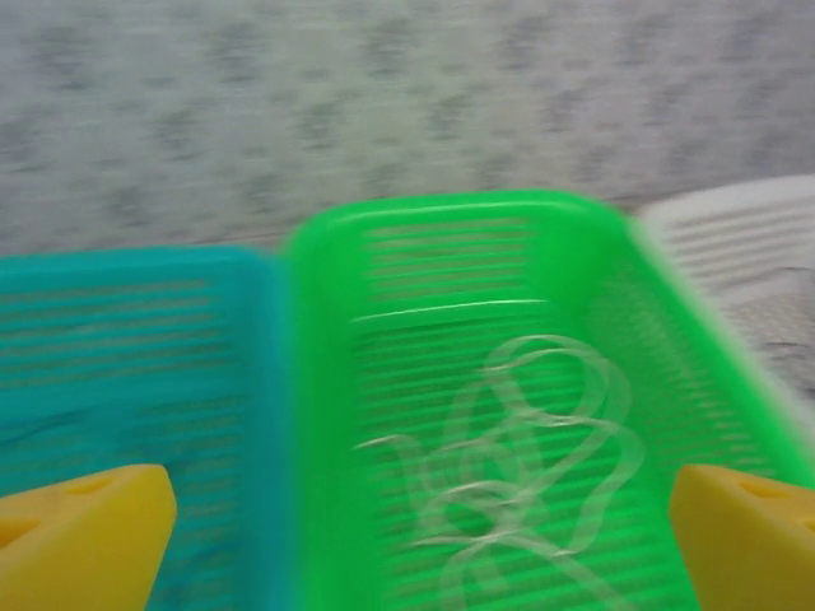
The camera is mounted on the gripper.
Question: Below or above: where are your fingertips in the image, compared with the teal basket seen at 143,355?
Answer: Below

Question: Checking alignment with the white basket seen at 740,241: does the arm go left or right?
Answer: Right

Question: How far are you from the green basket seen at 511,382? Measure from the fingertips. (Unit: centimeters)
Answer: Around 30.0 centimeters

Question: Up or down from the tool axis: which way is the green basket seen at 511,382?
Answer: Down

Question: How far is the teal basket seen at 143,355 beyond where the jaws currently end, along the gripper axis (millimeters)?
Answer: Around 230 millimeters

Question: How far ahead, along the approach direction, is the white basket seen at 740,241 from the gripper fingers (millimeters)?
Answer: Around 342 millimeters

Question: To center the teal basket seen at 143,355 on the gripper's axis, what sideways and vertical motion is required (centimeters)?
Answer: Left by 19.5 centimeters; down by 11.1 centimeters

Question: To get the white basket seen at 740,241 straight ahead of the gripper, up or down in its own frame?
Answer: Down

